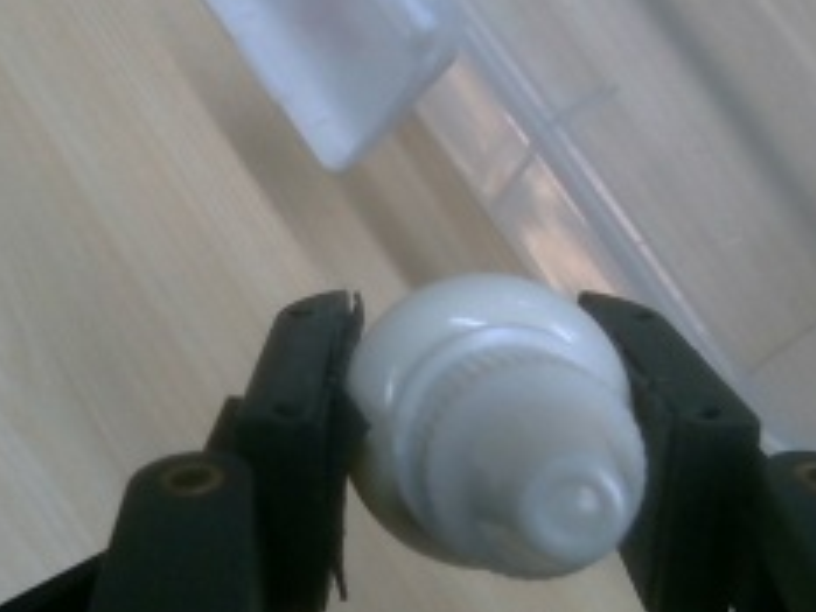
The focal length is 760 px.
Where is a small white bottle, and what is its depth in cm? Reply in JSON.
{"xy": [499, 470], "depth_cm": 6.7}
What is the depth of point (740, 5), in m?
0.256
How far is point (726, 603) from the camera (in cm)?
7.7
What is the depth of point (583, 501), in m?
0.065
